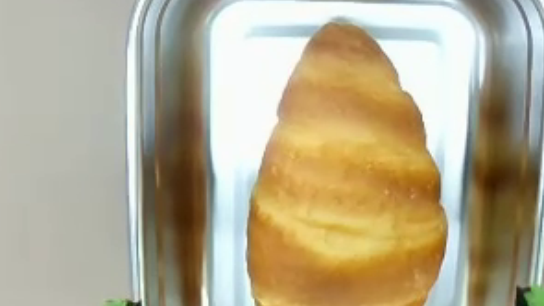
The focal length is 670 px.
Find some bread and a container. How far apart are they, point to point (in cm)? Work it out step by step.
Bread: at (343, 216), depth ≈ 20.6 cm
Container: at (163, 133), depth ≈ 21.8 cm
Gap across the image ≈ 6.4 cm
Depth gap = 21.8 - 20.6 = 1.2 cm
Distance = √(gap across the image² + depth gap²) = √(6.4² + 1.2²) = 6.5 cm
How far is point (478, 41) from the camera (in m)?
0.235
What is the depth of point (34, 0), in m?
0.246
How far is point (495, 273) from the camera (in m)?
0.233
